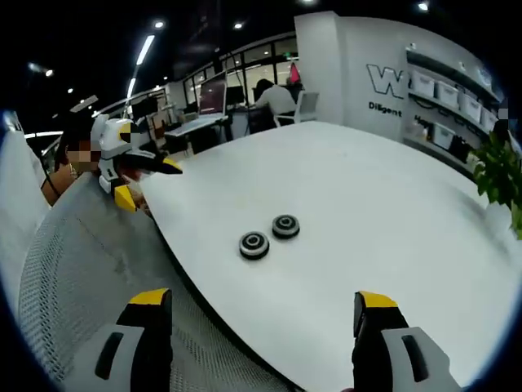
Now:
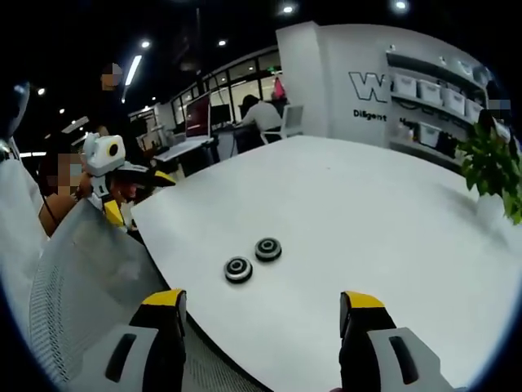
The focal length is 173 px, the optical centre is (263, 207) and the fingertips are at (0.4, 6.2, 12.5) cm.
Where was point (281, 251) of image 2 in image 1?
[299, 230]
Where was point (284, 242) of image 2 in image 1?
[300, 221]
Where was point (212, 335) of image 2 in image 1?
[222, 314]
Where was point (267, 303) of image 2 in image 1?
[283, 282]
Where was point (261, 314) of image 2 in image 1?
[276, 294]
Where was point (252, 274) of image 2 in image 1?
[269, 250]
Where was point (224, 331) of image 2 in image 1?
[236, 310]
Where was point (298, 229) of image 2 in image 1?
[316, 210]
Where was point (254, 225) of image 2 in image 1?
[270, 202]
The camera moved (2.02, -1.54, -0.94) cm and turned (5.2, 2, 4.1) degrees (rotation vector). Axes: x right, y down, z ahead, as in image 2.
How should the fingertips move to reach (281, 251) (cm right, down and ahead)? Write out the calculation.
Match in image 1: (299, 230)
Lens distortion: small
Without the rotation = (299, 230) rotated by (-5.2, -2, -4.1) degrees = (295, 244)
Parallax in x = 295 − 281 = 14 px
Pixels from centre = 295 − 263 = 32 px
Depth = (focal length × move right − pixels from centre × move ahead) / parallax = (173 × 2.02 − 32 × (-0.94)) / 14 = (349.46 − (-30.08)) / 14 = 379.54 / 14 = 27.1 cm
Right of the camera ≈ 3.0 cm
Down from the camera ≈ 7.2 cm
Offset = (right, down, depth) − fingertips = (3.0, 7.2, 27.1) − (0.4, 6.2, 12.5) = (2.6, 1.0, 14.6) cm
Between the fingers? no
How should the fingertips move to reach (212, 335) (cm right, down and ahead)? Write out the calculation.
Match in image 1: (222, 314)
Lens distortion: too large to triangulate
Depth ≈ 16.8 cm
Right of the camera ≈ -6.4 cm
Down from the camera ≈ 16.2 cm
Offset = (right, down, depth) − fingertips = (-6.4, 16.2, 16.8) − (0.4, 6.2, 12.5) = (-6.8, 10.0, 4.3) cm
Between the fingers? no
